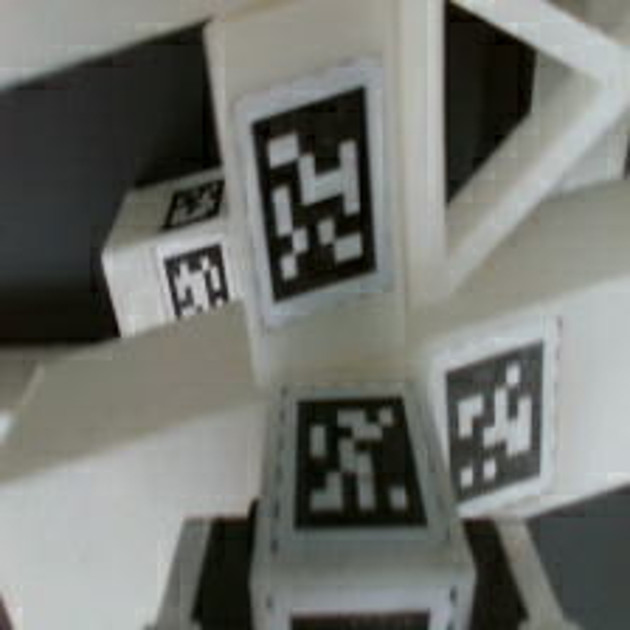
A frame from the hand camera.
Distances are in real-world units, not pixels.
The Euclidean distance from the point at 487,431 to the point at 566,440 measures 0.02 m.
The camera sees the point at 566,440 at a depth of 0.09 m.
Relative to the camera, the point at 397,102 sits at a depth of 0.08 m.
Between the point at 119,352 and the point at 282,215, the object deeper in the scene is the point at 119,352.
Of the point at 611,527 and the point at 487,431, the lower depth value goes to the point at 487,431.
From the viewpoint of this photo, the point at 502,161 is 0.09 m away.
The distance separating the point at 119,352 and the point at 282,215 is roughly 0.05 m.
